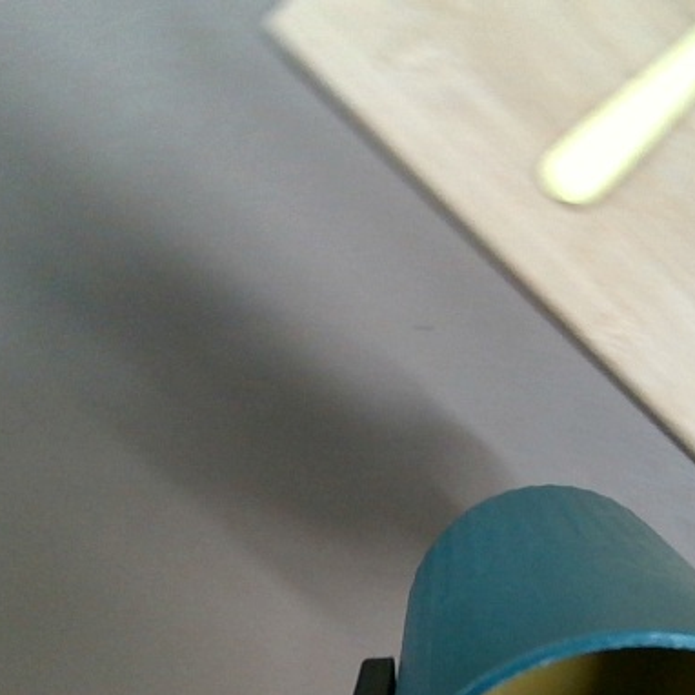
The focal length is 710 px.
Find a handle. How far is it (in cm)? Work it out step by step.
Location: (581, 168)
Opposite edges: (651, 66), (689, 106)
Size in the image = sqrt((689 - 651)^2 + (106 - 66)^2) = 55 px
True size ≈ 2.1 cm
Distance = focal length * true size / size in the image = 710 * 2.1 / 55 = 27.1 cm
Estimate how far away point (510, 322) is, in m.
0.29
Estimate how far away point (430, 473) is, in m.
0.30
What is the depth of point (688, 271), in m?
0.28
